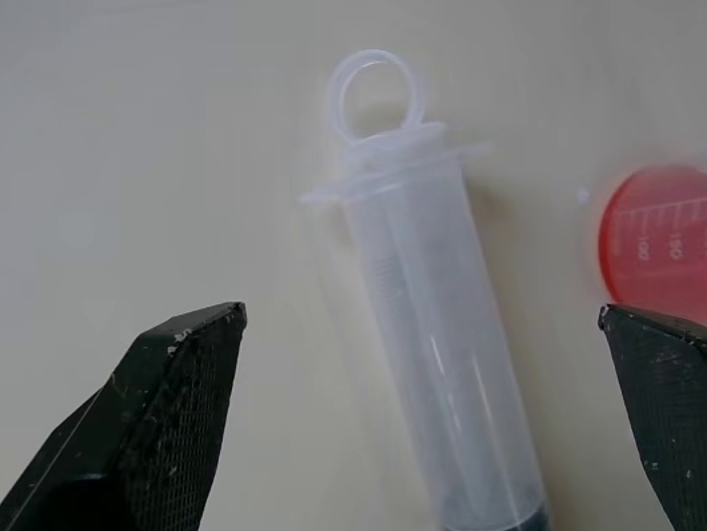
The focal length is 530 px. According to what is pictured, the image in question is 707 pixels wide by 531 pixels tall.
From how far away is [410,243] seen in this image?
0.172 m

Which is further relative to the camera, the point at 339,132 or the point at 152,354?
the point at 339,132

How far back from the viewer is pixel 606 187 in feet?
0.625

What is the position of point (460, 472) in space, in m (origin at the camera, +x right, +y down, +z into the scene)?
(0.036, 0.069, 0.170)

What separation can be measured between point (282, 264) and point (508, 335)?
0.263ft

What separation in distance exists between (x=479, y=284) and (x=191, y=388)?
0.121 meters

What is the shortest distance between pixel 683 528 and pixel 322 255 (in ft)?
0.392

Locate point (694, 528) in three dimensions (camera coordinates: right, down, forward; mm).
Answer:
(48, 37, 69)

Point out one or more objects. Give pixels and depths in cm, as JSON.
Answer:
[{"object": "syringe", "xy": [430, 386], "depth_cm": 17.3}]

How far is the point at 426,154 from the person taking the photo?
0.565 ft

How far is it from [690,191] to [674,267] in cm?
3.2

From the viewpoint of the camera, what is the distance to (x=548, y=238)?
0.601ft

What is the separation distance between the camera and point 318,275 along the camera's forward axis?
16.8cm

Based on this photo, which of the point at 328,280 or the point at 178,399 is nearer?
the point at 178,399

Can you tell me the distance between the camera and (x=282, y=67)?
167mm

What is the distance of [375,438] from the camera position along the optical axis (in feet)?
0.555

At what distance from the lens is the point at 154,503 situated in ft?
0.206
